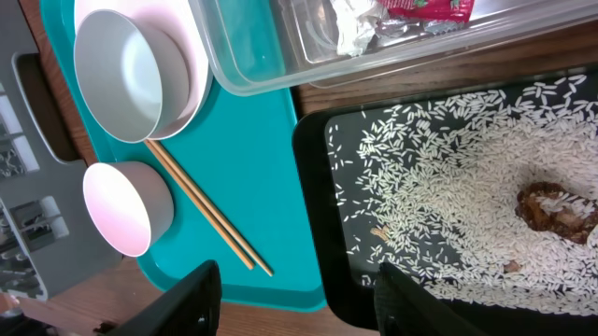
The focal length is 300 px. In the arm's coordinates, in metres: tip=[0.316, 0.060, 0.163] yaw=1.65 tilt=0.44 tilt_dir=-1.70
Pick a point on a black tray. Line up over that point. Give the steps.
Black tray: pixel (349, 297)
Going straight down, the gripper lands at: (387, 147)
Gap right in the picture ≈ -0.017 m
Gap up in the picture ≈ -0.144 m
Picture right, in the arm's axes = (cos(yaw), sin(yaw)) = (cos(1.65), sin(1.65)) = (-0.079, 0.997)
Picture up, in the arm's axes = (-sin(yaw), cos(yaw)) = (-0.997, -0.079)
Move = gap right × picture right + gap up × picture up = -0.017 × (-0.079, 0.997) + (-0.144) × (-0.997, -0.079) = (0.145, -0.006) m
Goal = tip + move = (0.316, 0.060) + (0.145, -0.006) = (0.461, 0.054) m
Length of the move = √(0.145² + (-0.006)²) = 0.145 m
Lined up to begin with (within 0.02 m)? 0.145 ≥ 0.02, so no
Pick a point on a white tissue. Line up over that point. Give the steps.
White tissue: pixel (353, 37)
Going straight down, the gripper lands at: (387, 147)
Gap right in the picture ≈ -0.026 m
Gap up in the picture ≈ 0.079 m
Picture right, in the arm's axes = (cos(yaw), sin(yaw)) = (cos(1.65), sin(1.65)) = (-0.079, 0.997)
Picture up, in the arm's axes = (-sin(yaw), cos(yaw)) = (-0.997, -0.079)
Move = gap right × picture right + gap up × picture up = -0.026 × (-0.079, 0.997) + 0.079 × (-0.997, -0.079) = (-0.077, -0.032) m
Goal = tip + move = (0.316, 0.060) + (-0.077, -0.032) = (0.239, 0.028) m
Length of the move = √((-0.077)² + (-0.032)²) = 0.083 m
Lined up to begin with (within 0.02 m)? 0.083 ≥ 0.02, so no
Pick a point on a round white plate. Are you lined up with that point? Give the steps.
Round white plate: pixel (166, 14)
Going straight down, the gripper lands at: (387, 147)
Gap right in the picture ≈ -0.218 m
Gap up in the picture ≈ 0.107 m
Picture right, in the arm's axes = (cos(yaw), sin(yaw)) = (cos(1.65), sin(1.65)) = (-0.079, 0.997)
Picture up, in the arm's axes = (-sin(yaw), cos(yaw)) = (-0.997, -0.079)
Move = gap right × picture right + gap up × picture up = -0.218 × (-0.079, 0.997) + 0.107 × (-0.997, -0.079) = (-0.089, -0.226) m
Goal = tip + move = (0.316, 0.060) + (-0.089, -0.226) = (0.227, -0.166) m
Length of the move = √((-0.089)² + (-0.226)²) = 0.243 m
Lined up (within 0.02 m)? 0.243 ≥ 0.02, so no
